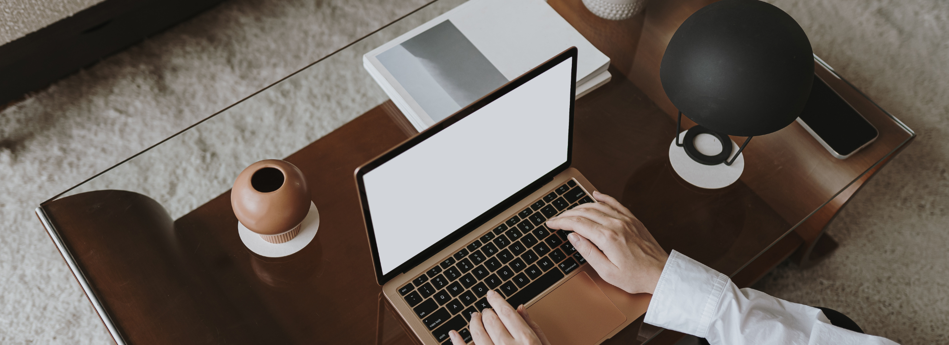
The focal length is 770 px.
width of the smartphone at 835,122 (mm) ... 65
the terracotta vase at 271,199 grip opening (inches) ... 4
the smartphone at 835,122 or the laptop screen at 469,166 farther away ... smartphone
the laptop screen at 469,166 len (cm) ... 27
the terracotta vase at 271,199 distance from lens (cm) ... 85
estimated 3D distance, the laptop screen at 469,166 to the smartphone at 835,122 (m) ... 0.53
